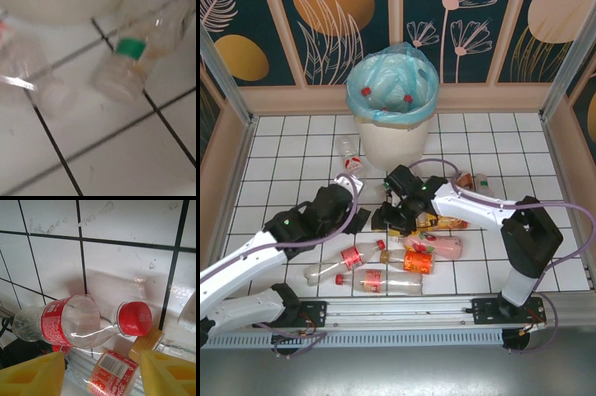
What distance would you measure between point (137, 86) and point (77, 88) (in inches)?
2.79

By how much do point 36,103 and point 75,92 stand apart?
0.142 feet

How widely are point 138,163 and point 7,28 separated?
174 millimetres

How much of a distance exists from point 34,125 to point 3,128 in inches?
1.27

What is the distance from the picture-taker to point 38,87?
30.4cm

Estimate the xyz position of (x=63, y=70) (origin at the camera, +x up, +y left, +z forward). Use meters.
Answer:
(0.029, 0.037, 0.352)

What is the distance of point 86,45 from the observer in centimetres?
36.1

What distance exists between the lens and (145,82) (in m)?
0.305

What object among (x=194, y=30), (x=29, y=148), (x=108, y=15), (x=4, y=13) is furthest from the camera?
(x=4, y=13)

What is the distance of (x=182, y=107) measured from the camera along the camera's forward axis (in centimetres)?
31.4

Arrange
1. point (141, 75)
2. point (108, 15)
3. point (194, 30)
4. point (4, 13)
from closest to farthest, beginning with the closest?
1. point (141, 75)
2. point (194, 30)
3. point (108, 15)
4. point (4, 13)

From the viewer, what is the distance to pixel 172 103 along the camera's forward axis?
1.041 ft

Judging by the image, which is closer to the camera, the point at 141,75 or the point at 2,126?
the point at 141,75

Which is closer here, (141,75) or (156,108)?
(141,75)

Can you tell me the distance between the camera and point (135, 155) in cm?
30.0

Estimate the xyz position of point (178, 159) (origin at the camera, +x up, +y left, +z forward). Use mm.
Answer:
(-54, -70, 293)

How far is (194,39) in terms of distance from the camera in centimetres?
34.5

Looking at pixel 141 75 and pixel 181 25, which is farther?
pixel 181 25

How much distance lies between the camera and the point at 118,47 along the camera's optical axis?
30.3cm

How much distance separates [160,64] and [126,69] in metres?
0.060

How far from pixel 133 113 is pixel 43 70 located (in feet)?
0.313

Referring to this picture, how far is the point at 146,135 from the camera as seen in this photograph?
30.7 centimetres

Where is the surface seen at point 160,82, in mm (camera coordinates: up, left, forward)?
(14, -60, 329)
